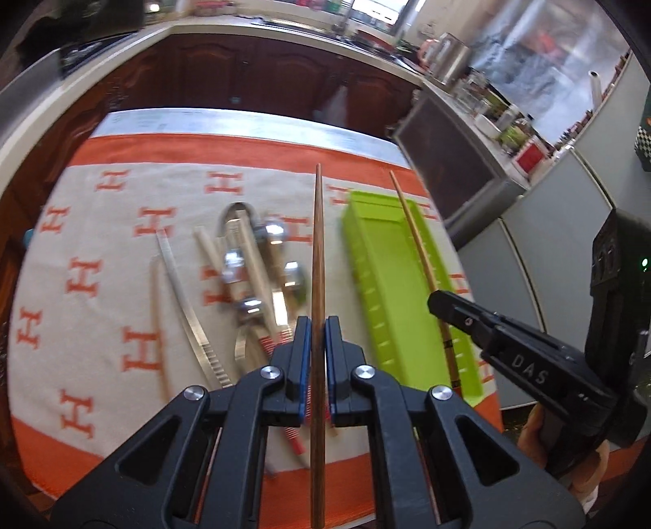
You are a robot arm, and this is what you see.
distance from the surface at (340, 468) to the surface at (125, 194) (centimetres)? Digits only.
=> 41.0
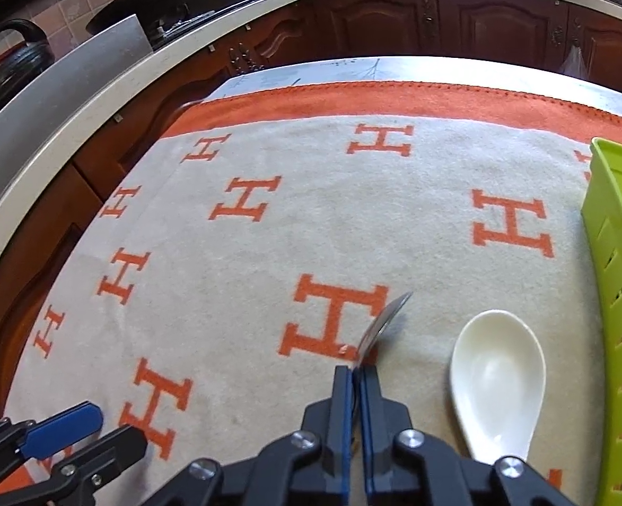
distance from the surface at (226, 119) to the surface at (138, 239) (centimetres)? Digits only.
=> 17.2
